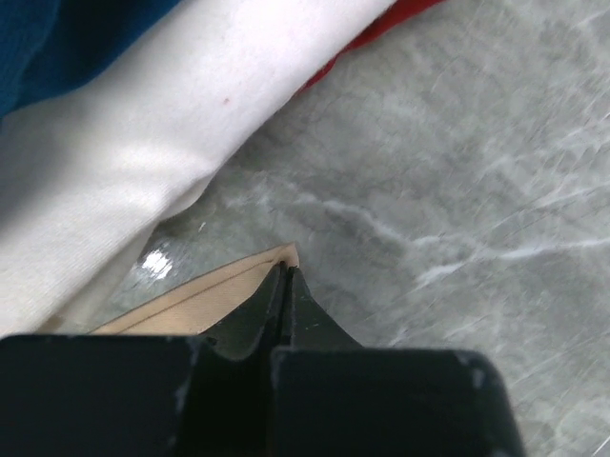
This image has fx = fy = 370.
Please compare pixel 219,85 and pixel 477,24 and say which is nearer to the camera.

Pixel 219,85.

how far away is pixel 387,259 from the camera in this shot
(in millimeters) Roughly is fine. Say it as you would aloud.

One hundred fifty-eight millimetres.

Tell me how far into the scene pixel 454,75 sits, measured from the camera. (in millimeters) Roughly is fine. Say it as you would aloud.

One hundred forty-five millimetres.

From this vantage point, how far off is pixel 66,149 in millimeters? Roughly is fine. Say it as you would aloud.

Eighty-four millimetres.

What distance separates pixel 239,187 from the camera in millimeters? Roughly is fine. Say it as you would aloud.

One hundred forty-six millimetres.

